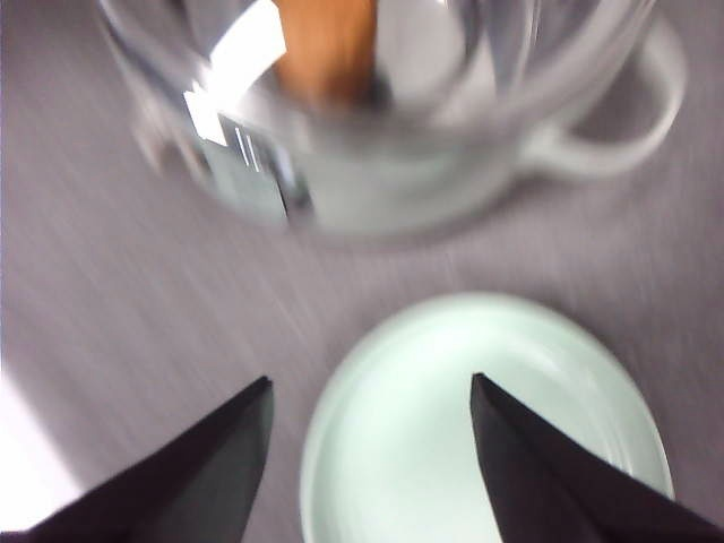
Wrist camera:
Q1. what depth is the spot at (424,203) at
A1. 23.6 centimeters

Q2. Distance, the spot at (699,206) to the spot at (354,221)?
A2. 25.1 centimeters

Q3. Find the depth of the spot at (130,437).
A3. 29.2 centimeters

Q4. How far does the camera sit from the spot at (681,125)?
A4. 35.8 centimeters

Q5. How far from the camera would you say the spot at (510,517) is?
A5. 9.9 centimeters

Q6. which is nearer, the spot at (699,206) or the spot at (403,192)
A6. the spot at (403,192)

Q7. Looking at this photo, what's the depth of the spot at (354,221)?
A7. 24.6 centimeters

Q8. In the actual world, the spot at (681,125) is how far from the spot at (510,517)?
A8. 35.3 centimeters

